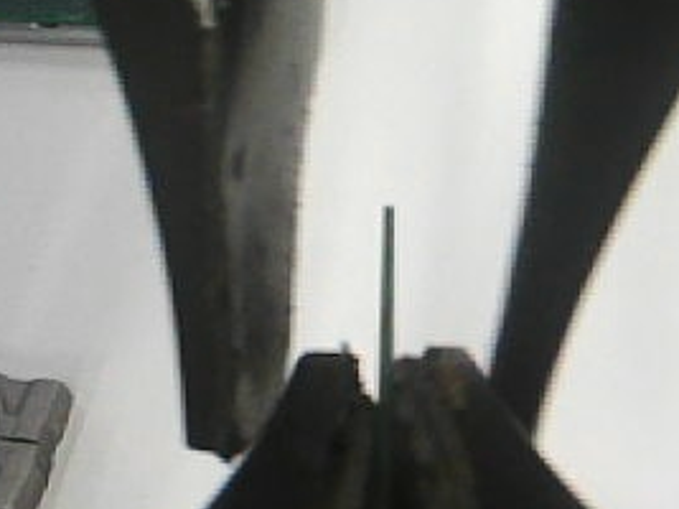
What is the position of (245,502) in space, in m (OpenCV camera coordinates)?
(-0.006, 0.017, 0.087)

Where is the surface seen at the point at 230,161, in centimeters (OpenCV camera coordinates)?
(-1.4, -1.2, 16.4)

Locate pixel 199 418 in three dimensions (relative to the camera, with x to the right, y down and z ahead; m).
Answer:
(-0.019, 0.022, 0.172)

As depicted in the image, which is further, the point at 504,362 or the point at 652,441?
the point at 652,441

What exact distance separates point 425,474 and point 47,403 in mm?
268

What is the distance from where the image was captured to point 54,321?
0.37m

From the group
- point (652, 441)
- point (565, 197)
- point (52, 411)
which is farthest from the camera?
point (52, 411)

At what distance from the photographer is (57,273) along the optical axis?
1.248 feet

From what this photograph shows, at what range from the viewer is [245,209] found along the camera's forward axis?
170 mm

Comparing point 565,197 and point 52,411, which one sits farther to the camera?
point 52,411

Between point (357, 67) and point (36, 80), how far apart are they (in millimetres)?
109

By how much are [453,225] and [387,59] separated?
7.0cm

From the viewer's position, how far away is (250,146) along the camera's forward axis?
0.562 ft

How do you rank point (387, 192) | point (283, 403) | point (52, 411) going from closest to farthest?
point (283, 403)
point (52, 411)
point (387, 192)

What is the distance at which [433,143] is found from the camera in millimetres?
386

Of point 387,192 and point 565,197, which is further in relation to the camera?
point 387,192

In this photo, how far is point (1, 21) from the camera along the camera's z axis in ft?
1.42

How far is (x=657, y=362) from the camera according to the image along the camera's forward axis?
335 mm

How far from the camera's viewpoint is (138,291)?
373mm

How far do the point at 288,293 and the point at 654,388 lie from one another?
0.17m

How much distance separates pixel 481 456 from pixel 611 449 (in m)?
0.24

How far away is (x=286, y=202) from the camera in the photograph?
189 mm

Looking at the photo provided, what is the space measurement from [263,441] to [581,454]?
0.24 metres
